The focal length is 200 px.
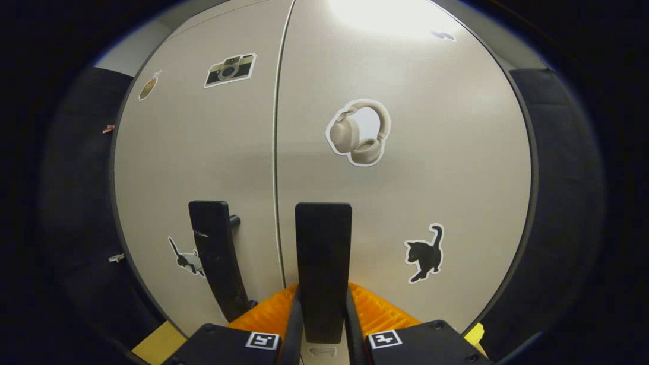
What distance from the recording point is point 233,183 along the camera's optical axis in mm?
131

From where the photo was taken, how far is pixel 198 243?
9.7 cm

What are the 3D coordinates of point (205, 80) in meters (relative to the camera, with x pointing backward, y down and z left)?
(-0.126, -0.111, 0.108)

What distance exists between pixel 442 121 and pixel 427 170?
0.156 ft

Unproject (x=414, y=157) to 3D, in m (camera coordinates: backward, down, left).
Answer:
(-0.123, -0.021, -0.063)

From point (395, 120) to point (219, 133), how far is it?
5.17 inches

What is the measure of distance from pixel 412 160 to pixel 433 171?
1.9cm

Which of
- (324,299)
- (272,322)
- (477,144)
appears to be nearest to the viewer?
(272,322)

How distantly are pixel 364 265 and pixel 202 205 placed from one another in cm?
12.3

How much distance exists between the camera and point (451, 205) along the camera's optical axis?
0.405ft

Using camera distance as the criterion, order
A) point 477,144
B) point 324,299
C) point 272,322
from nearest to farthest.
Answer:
point 272,322
point 324,299
point 477,144

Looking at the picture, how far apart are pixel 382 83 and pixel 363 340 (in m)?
0.179

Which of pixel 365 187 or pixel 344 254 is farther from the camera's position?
pixel 365 187

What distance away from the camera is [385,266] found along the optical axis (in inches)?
5.09

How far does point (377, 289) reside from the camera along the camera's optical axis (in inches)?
5.16

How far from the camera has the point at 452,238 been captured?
0.125m

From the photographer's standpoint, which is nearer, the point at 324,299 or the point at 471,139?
the point at 324,299

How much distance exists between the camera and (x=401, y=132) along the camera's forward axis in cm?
12.3

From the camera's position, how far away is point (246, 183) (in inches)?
5.12

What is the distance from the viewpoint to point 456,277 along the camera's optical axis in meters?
0.127

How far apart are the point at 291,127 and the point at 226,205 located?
7.2 cm

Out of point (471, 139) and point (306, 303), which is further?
point (471, 139)

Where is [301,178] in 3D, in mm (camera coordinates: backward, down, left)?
(-128, -3, 16)
